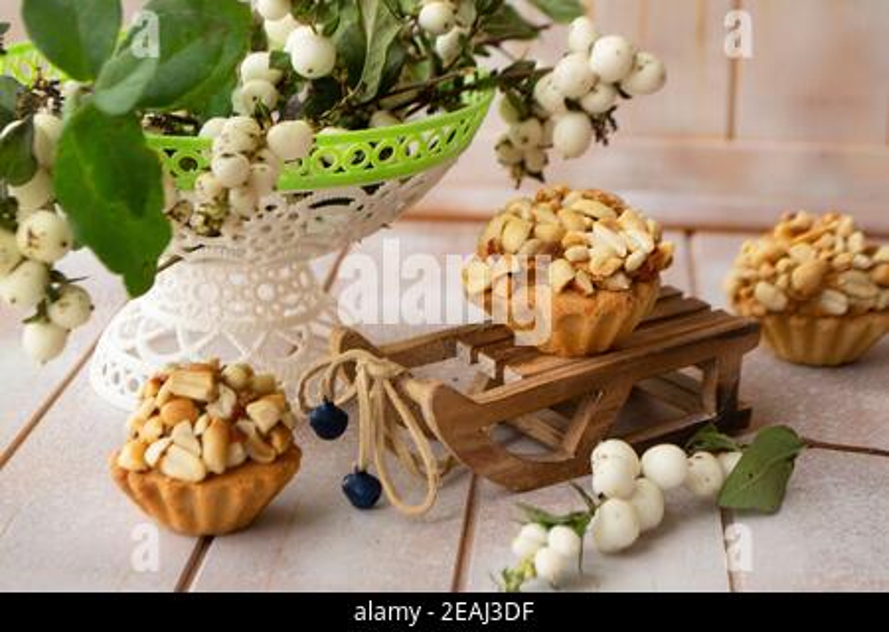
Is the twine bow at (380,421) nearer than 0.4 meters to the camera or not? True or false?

False.

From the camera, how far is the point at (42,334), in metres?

0.710 meters.

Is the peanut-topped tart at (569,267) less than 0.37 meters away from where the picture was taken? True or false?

False.

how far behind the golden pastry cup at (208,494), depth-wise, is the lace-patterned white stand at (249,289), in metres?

0.113 meters.

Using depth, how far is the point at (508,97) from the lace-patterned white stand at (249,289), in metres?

0.126 meters.

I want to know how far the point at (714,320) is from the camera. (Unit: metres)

0.848 meters.

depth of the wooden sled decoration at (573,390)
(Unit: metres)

0.803 meters.

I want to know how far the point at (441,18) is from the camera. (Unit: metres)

0.806 meters.

